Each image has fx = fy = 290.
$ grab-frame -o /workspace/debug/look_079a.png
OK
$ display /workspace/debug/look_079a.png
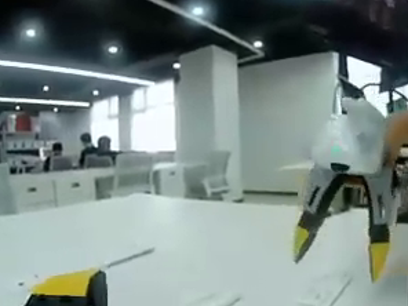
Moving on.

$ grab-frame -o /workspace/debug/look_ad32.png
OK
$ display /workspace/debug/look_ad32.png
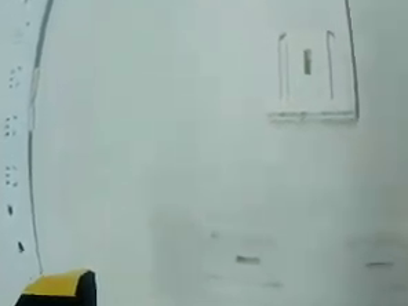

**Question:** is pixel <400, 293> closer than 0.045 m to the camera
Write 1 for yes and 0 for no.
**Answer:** 0

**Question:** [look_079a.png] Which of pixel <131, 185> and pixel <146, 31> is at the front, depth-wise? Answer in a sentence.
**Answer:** From the camera's viewpoint, the closer of pixel <131, 185> and pixel <146, 31> is pixel <131, 185>.

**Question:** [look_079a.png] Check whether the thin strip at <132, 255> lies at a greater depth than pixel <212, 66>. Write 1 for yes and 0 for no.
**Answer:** 0

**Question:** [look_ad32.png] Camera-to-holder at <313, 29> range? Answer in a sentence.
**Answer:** Seen from the camera, the holder at <313, 29> lies at a depth of 0.13 m.

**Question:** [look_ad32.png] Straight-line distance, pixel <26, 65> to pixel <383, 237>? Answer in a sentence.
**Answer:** The actual distance between pixel <26, 65> and pixel <383, 237> is close to 0.30 m.

